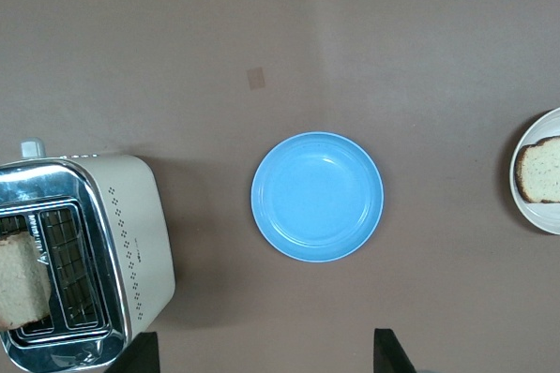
> Hey, quick one: is the blue plate at pixel x=317, y=187 or the toaster closer to the gripper's fingertips?
The toaster
> Going by the photo, to move the bread slice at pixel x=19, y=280 to where the blue plate at pixel x=317, y=187 is, would you go right or left?
Right
